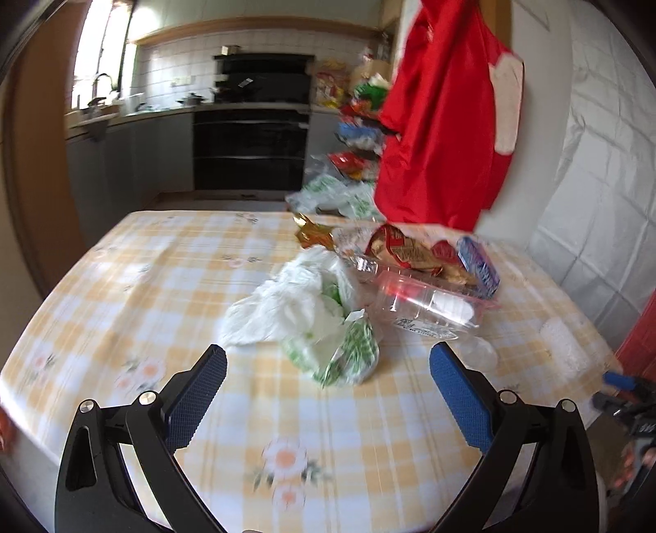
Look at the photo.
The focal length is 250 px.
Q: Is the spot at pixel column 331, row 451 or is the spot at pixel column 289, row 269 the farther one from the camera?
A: The spot at pixel column 289, row 269 is further.
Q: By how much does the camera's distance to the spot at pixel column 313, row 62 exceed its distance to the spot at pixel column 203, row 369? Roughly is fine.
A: Roughly 1559 mm farther from the camera.
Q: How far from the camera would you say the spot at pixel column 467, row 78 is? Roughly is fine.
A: I'd say 389 mm.
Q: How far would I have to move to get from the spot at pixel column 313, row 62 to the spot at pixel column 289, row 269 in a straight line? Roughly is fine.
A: I get 2278 mm.
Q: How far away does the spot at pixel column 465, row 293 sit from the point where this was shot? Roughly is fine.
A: The depth is 253 mm.
